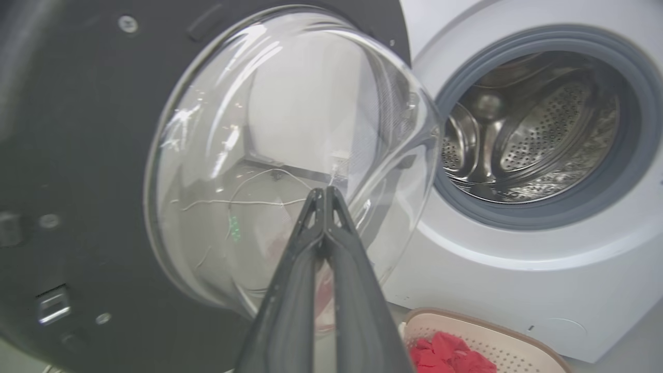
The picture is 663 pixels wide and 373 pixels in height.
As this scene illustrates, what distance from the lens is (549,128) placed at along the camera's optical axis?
2.253 feet

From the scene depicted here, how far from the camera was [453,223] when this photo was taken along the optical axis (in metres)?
0.521

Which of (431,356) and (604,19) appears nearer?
(604,19)

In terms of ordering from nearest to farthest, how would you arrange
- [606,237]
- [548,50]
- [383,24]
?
[383,24] → [548,50] → [606,237]

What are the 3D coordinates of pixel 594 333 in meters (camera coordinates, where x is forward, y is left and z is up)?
(0.496, -0.561, -0.326)

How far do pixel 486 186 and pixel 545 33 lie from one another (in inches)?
22.33

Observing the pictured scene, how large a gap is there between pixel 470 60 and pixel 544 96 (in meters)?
0.440

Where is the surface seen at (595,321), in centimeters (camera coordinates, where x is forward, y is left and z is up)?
(48.4, -54.7, -29.2)

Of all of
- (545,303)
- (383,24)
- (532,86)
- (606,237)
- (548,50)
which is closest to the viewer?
(383,24)

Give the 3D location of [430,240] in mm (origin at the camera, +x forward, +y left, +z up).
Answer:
(536, -215, -129)

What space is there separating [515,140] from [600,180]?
0.361 metres

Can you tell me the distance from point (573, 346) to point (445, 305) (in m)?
0.284

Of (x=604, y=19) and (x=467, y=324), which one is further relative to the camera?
(x=467, y=324)

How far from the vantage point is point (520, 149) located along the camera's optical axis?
0.747 meters

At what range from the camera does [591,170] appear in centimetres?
42.8

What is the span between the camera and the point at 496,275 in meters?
0.517

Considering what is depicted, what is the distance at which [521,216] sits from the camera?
47.3cm

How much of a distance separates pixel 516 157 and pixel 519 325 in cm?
47.0

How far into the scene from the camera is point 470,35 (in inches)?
15.30

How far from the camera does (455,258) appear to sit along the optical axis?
0.532 metres

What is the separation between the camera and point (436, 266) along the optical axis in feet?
1.830

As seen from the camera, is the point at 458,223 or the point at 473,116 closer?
the point at 458,223

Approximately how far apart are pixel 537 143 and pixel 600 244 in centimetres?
37.5
